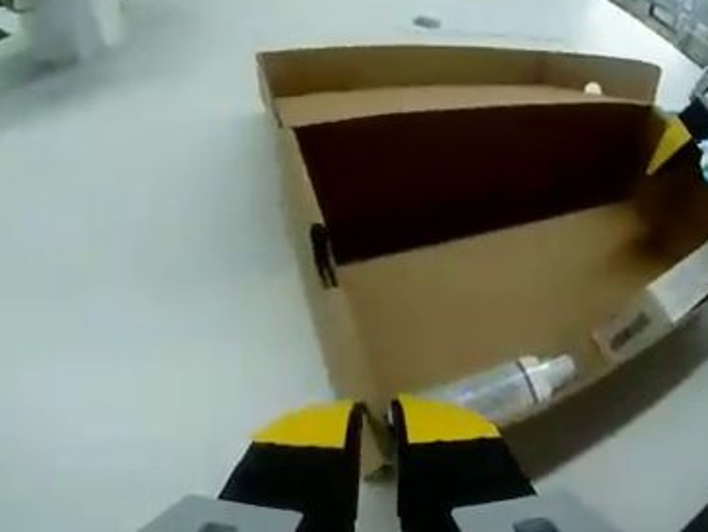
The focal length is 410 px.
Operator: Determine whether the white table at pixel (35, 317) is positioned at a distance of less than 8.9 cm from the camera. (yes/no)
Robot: no
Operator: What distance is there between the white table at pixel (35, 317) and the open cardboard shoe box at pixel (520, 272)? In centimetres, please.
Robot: 32.2 cm
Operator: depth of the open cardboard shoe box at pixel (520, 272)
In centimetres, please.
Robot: 25.3 cm
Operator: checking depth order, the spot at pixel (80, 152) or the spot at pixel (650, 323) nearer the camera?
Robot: the spot at pixel (650, 323)
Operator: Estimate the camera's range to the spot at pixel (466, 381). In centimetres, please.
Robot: 18.8 cm
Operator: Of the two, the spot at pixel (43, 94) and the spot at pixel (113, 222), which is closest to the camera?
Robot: the spot at pixel (113, 222)
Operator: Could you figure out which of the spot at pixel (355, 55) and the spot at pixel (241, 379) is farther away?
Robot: the spot at pixel (355, 55)
